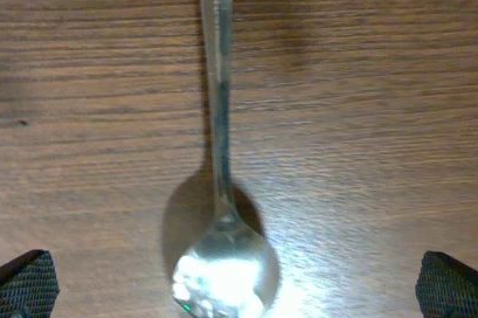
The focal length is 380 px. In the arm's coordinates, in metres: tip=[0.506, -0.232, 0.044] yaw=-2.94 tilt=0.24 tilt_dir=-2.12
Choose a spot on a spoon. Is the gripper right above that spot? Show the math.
Spoon: at (227, 272)
Going straight down, the gripper lands at: (211, 191)
Offset right in the image ≈ 0.005 m
Offset up in the image ≈ -0.031 m
Image right, in the arm's axes = (cos(yaw), sin(yaw)) = (cos(-2.94), sin(-2.94)) = (-0.980, -0.200)
Image up, in the arm's axes = (-sin(yaw), cos(yaw)) = (0.200, -0.980)
Move = offset right × image right + offset up × image up = 0.005 × (-0.980, -0.200) + (-0.031) × (0.200, -0.980) = (-0.011, 0.029) m
Target = tip + move = (0.506, -0.232) + (-0.011, 0.029) = (0.495, -0.203) m
Length of the move = √((-0.011)² + 0.029²) = 0.031 m
Lined up (within 0.02 m)? 0.031 ≥ 0.02, so no
